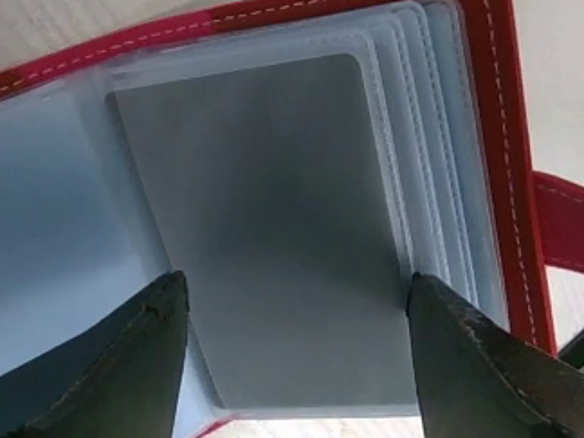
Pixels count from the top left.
If I'm looking through this camera, how far away is point 568,238?

Around 13 centimeters.

whether point 246,217 is farther from the viewer than point 419,65

Yes

Distance of point 408,237 relative to point 419,65?

Looks like 3 centimeters.

How much distance separates the camera from point 408,237?

Depth: 14 centimeters.

I'm trying to figure out if point 206,51 or point 339,372 is closer to the camera. Which?

Going with point 206,51.

I'm checking: point 372,287 further than 30 centimeters from the camera?

No

I need the actual distance from point 246,217 to point 339,372, not the on-screen one.

Roughly 4 centimeters.

